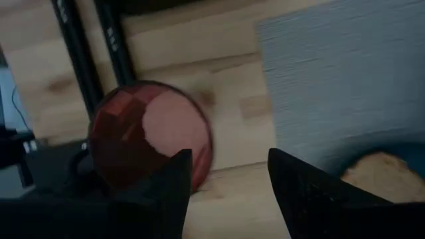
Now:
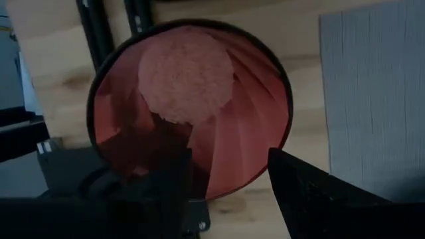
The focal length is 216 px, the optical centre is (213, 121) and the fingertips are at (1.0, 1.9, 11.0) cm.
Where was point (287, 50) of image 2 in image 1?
[229, 51]
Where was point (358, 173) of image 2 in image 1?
[301, 147]
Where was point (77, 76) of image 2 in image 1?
[59, 80]
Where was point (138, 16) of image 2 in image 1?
[110, 28]
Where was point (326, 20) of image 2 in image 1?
[261, 24]
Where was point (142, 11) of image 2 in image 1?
[113, 24]
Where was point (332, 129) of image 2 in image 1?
[276, 111]
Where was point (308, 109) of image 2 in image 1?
[254, 97]
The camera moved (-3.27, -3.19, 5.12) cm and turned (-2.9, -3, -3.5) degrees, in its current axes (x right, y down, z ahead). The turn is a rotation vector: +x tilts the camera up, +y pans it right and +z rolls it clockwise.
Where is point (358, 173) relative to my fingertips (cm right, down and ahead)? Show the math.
Same point in image 1: (301, 147)
Lens distortion: small
Corrected for the turn = (301, 147) rotated by (2.9, 3, 3.5) degrees = (312, 142)
Shift in x = 312 - 358 = -46 px
Pixels from centre = 312 - 213 = 99 px
Depth = (focal length * move right - pixels from centre * move ahead) / shift = (216 * (-3.27) - 99 * 5.12) / (-46) = (-706.32 - 506.88) / (-46) = -1213.2 / (-46) = 26.4 cm
Right of the camera: about 18.0 cm
Down from the camera: about 6.4 cm
From the fingertips = (right, down, depth) - fingertips = (18.0, 6.4, 26.4) - (1.0, 1.9, 11.0) = (17.0, 4.5, 15.4) cm
If I closed now, would that point be between the fingertips? no
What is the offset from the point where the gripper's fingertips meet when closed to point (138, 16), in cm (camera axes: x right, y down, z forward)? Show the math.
Same point in image 1: (110, 28)
Lens distortion: small
Corrected for the turn = (110, 28) rotated by (2.9, 3, 3.5) degrees = (127, 11)
Shift in x = 127 - 138 = -11 px
Pixels from centre = 127 - 213 = -86 px
Depth = (focal length * move right - pixels from centre * move ahead) / shift = (216 * (-3.27) - (-86) * 5.12) / (-11) = (-706.32 - (-440.32)) / (-11) = -266 / (-11) = 24.2 cm
Right of the camera: about -8.5 cm
Down from the camera: about -11.9 cm
From the fingertips = (right, down, depth) - fingertips = (-8.5, -11.9, 24.2) - (1.0, 1.9, 11.0) = (-9.5, -13.8, 13.2) cm
If I closed now, would that point be between the fingertips? no
